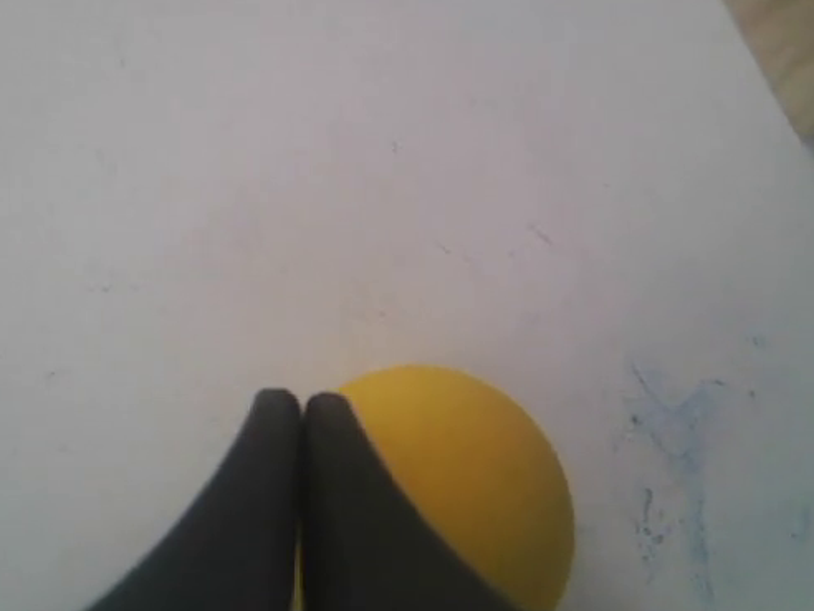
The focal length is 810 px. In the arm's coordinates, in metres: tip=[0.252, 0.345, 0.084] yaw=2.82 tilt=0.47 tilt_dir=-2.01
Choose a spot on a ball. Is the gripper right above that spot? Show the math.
Ball: at (487, 482)
Spot straight below the gripper: (282, 441)
Offset right in the image ≈ 0.034 m
Offset up in the image ≈ -0.002 m
Image right, in the arm's axes = (cos(yaw), sin(yaw)) = (cos(2.82), sin(2.82)) = (-0.949, 0.316)
Image up, in the arm's axes = (-sin(yaw), cos(yaw)) = (-0.316, -0.949)
Move = offset right * image right + offset up * image up = 0.034 * (-0.949, 0.316) + (-0.002) * (-0.316, -0.949) = (-0.032, 0.013) m
Goal = tip + move = (0.252, 0.345) + (-0.032, 0.013) = (0.220, 0.358) m
Distance to move = sqrt((-0.032)^2 + 0.013^2) = 0.035 m
Lined up (within 0.02 m)? 0.035 >= 0.02, so no
